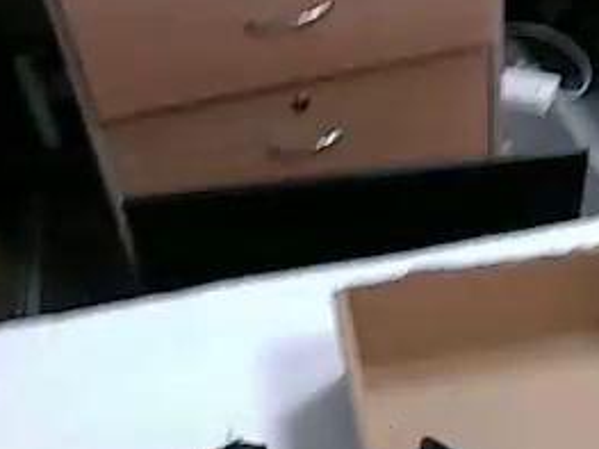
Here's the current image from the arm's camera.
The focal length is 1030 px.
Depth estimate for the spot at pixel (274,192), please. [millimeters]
~1167 millimeters
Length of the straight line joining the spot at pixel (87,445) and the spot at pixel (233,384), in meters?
~0.070 meters
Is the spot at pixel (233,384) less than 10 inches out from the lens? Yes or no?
No
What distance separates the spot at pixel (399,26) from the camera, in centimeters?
~125.7 centimeters
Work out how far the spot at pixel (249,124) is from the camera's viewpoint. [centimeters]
~131.0 centimeters
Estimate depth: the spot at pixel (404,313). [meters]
~0.444 meters
